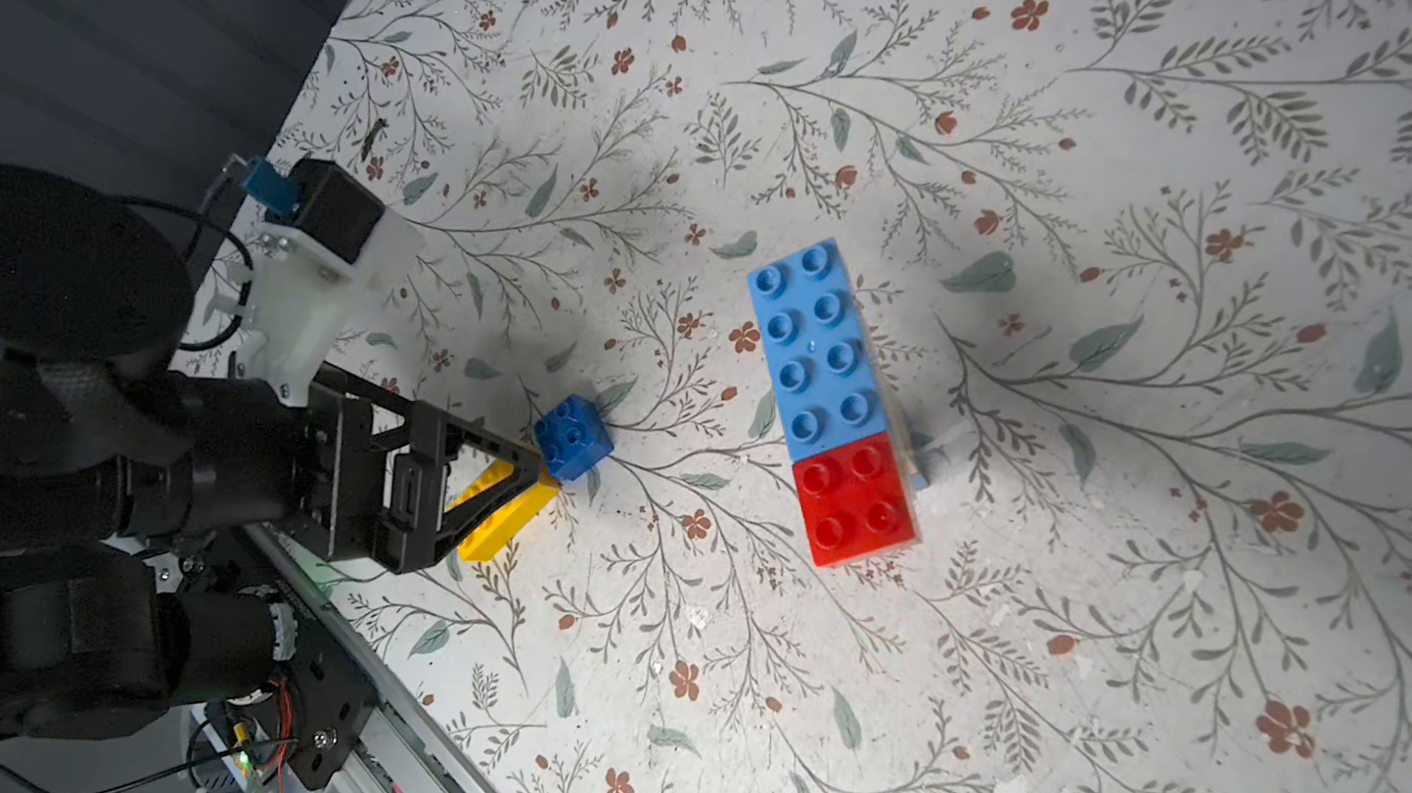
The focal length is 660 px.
Taking its longest dimension, the small blue brick seen at <826, 386> measures about 6 cm.
